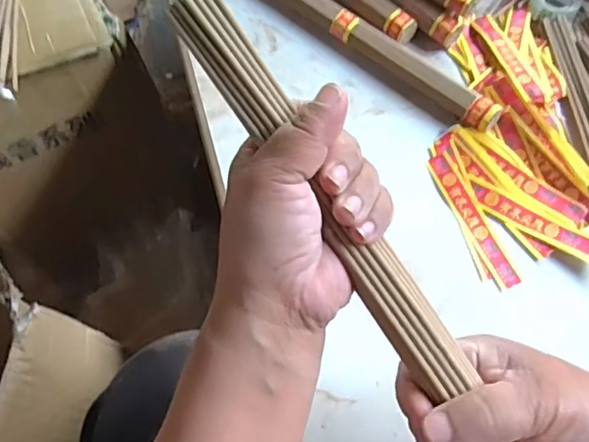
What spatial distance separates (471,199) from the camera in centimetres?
43.1

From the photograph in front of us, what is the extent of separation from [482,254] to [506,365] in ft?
0.521

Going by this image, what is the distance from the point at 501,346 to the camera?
0.274 meters

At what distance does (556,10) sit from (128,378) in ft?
1.616

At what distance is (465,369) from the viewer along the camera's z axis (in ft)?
0.840

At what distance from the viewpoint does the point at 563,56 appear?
19.03 inches

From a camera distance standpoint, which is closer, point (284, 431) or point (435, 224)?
point (284, 431)

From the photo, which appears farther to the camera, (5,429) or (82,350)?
(82,350)

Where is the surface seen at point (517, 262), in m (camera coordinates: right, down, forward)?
(0.168, 0.031, 0.410)

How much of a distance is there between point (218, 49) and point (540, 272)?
29.2cm

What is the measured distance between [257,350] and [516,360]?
12.5 cm

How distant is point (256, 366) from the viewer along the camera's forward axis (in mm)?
246

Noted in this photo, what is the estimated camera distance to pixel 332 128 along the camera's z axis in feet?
0.782

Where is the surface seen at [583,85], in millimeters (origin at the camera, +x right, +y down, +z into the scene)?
(255, -119, 467)

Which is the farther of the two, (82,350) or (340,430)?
(82,350)

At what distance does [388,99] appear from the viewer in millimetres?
483

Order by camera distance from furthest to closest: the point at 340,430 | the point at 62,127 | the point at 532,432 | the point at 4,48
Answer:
the point at 62,127 > the point at 4,48 > the point at 340,430 > the point at 532,432

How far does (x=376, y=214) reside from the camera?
25.0cm

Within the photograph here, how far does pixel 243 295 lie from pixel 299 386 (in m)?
0.052

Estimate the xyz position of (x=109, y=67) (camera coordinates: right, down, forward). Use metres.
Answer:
(-0.209, -0.174, 0.622)

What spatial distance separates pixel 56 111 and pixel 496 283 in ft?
1.641

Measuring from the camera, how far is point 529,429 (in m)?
0.242

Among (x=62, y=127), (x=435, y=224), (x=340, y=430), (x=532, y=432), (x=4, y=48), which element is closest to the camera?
(x=532, y=432)
